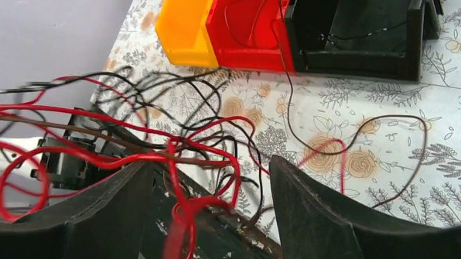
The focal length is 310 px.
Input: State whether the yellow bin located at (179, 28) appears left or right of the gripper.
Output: The yellow bin located at (179, 28)? left.
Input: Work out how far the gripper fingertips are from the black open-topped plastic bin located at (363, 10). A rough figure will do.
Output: Something like 283 mm.
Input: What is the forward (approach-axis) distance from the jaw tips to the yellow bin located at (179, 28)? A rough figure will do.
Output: 358 mm.
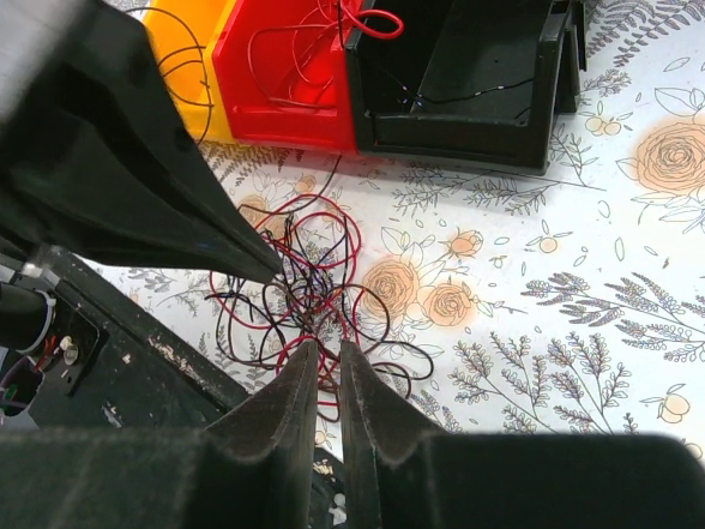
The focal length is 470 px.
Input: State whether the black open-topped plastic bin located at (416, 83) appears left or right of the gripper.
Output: The black open-topped plastic bin located at (416, 83)? right.
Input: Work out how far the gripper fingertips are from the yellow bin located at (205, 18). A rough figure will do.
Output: Something like 432 mm.
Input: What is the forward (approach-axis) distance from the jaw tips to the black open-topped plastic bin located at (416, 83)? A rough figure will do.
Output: 241 mm.
